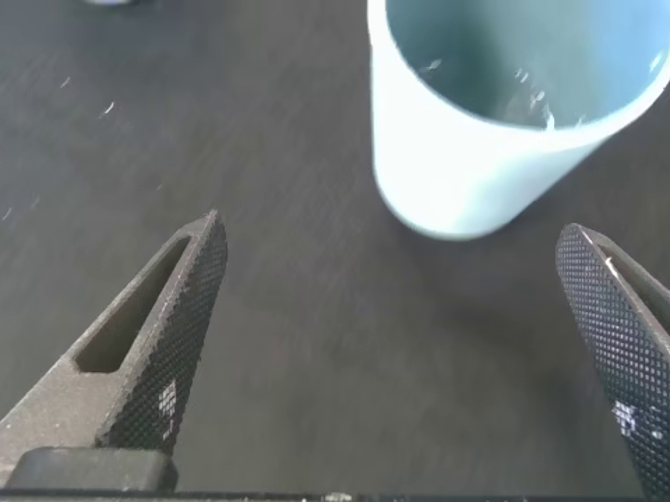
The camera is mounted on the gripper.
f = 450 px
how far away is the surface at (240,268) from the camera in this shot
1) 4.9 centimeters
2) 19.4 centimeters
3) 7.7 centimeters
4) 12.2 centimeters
2
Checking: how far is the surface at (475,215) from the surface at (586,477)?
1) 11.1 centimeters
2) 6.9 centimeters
1
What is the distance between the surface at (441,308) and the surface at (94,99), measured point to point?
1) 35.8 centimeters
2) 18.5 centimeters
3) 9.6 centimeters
2
